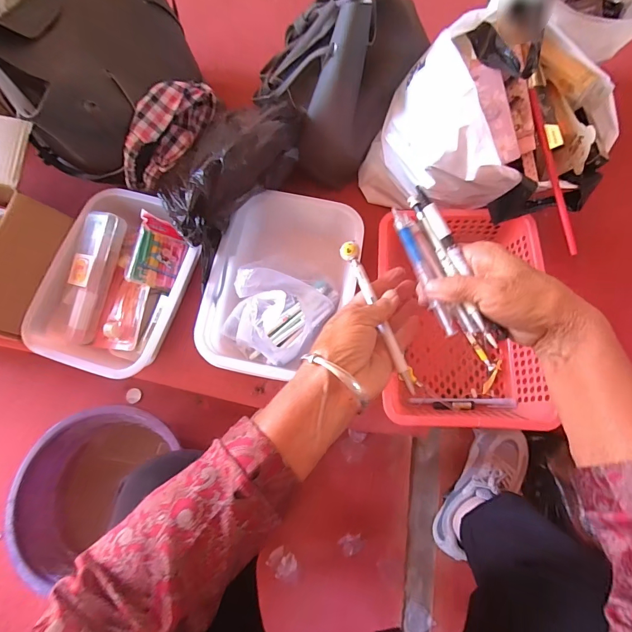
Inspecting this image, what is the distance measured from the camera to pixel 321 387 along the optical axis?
0.874ft

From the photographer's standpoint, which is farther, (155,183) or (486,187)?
(155,183)

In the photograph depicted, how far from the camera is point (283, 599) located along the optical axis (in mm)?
637

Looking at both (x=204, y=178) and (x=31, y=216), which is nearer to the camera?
(x=204, y=178)

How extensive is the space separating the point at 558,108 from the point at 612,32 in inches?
4.71

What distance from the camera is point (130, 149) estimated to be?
0.573 meters

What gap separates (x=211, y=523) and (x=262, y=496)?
0.114ft

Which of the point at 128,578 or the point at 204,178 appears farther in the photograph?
the point at 204,178

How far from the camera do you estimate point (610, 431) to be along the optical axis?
25.2cm

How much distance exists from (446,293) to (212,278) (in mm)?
375

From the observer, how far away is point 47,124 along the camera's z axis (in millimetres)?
505

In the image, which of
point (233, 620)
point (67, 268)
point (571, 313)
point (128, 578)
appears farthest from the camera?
point (67, 268)

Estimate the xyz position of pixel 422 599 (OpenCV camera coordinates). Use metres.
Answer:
(0.183, 0.487, 0.634)

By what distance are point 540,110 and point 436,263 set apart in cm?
33.3

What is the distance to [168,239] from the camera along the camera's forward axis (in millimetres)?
608

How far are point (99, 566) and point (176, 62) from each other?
75.0cm

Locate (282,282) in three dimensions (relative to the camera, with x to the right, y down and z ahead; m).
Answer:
(-0.046, -0.047, 0.514)

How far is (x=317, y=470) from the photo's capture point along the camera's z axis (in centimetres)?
70.6

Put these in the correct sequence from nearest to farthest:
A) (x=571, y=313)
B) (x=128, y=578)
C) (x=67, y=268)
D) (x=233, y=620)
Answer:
(x=128, y=578) < (x=571, y=313) < (x=233, y=620) < (x=67, y=268)

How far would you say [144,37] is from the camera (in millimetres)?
620

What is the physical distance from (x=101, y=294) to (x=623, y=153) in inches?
38.84

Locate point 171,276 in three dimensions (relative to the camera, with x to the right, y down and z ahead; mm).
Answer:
(-236, -65, 601)

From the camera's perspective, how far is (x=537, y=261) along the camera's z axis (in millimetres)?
545
